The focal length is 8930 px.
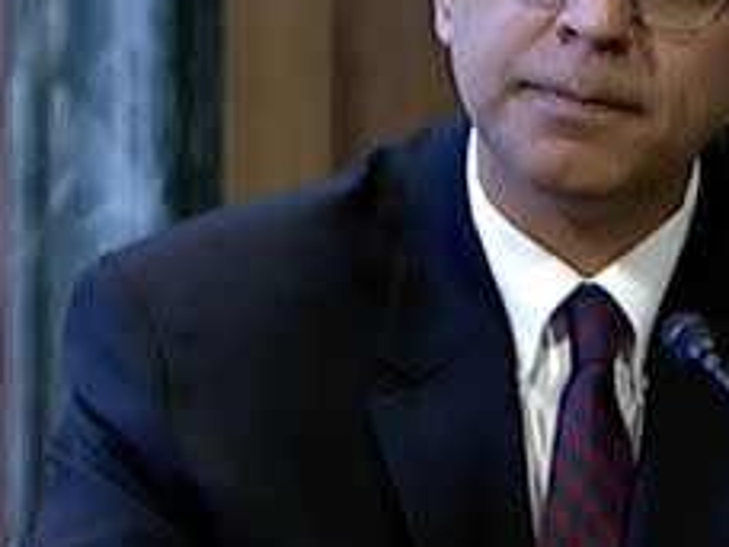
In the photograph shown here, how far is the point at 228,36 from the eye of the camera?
1023 centimetres

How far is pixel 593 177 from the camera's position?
5.93 meters

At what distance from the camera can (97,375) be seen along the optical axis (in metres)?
6.03

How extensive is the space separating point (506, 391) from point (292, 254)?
215mm

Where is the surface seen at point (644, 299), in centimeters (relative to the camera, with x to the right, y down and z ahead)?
(19, 2, 613)

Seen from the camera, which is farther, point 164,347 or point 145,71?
point 145,71

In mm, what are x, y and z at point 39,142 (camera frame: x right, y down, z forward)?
(-369, -149, 10167)

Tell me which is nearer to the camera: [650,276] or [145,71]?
[650,276]

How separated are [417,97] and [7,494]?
66cm

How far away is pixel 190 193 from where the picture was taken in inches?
400

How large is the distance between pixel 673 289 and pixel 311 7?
416 cm

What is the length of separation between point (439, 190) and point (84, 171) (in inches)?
155

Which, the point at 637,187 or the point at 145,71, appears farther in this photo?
the point at 145,71

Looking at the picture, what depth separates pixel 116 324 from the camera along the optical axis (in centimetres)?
604

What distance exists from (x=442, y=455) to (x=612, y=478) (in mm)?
120

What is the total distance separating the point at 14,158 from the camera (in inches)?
402

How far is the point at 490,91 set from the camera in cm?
593

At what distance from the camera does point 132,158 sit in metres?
10.2

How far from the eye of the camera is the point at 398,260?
6.21 meters

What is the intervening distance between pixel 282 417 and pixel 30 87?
13.8 feet

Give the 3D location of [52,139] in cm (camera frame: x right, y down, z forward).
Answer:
(-35, -15, 1017)
